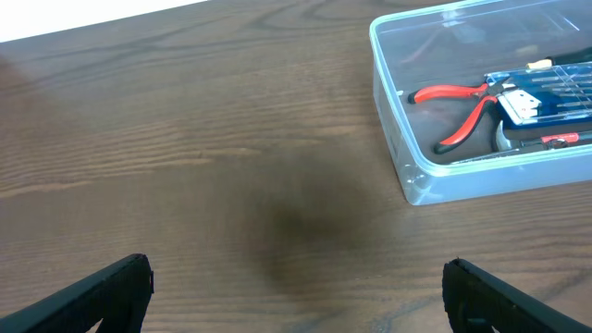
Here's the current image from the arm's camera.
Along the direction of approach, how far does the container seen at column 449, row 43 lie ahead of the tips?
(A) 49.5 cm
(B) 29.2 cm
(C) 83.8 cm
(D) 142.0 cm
(B)
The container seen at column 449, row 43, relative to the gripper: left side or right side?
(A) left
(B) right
(B)
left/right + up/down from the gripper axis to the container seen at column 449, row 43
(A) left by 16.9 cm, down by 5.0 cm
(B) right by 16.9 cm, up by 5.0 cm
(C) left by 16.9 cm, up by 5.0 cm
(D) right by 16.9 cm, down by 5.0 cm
(B)
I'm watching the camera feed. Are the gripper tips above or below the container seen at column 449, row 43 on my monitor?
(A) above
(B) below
(B)
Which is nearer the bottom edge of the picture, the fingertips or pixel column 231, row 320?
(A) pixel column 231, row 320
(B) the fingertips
(A)
